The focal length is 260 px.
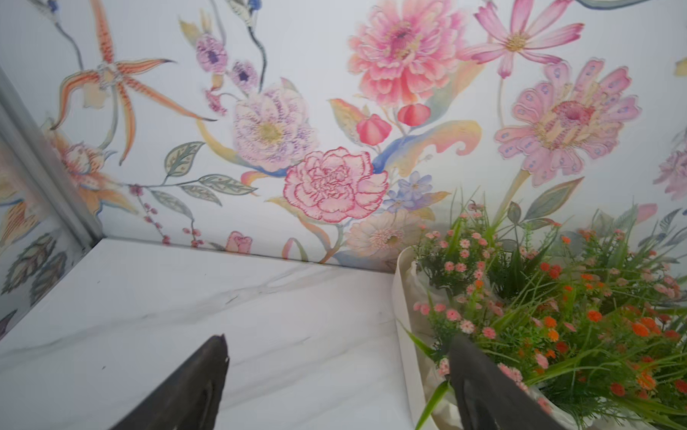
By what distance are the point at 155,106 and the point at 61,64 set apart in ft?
0.357

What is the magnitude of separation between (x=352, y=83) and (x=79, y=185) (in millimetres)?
473

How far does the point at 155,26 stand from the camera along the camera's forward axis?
0.272 metres

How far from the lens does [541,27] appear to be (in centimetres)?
25.7

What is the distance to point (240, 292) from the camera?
0.413 metres

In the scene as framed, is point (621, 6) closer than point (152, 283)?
Yes

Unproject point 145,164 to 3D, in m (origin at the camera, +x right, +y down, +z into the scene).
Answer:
(-0.301, -0.072, 0.382)

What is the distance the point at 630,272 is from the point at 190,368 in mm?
483

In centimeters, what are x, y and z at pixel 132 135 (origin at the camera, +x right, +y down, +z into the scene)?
(-29.9, -10.6, 35.3)

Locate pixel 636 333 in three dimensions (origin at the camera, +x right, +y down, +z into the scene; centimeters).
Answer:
(26.6, 10.0, 24.1)

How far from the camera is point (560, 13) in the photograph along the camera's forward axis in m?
0.249

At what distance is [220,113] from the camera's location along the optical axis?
0.328 meters

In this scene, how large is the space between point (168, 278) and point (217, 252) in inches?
3.23

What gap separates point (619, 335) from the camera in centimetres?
23.7

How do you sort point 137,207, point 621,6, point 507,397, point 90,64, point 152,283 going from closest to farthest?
1. point 507,397
2. point 621,6
3. point 90,64
4. point 152,283
5. point 137,207

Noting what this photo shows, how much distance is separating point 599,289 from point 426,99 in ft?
0.947

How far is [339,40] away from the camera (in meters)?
0.272

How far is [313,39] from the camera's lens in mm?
273

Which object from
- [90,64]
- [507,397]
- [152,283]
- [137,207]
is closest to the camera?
[507,397]

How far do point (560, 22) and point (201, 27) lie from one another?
0.373 meters

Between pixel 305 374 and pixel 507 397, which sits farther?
pixel 305 374

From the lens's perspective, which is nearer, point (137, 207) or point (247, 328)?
point (247, 328)

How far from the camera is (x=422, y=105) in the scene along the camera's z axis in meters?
0.308
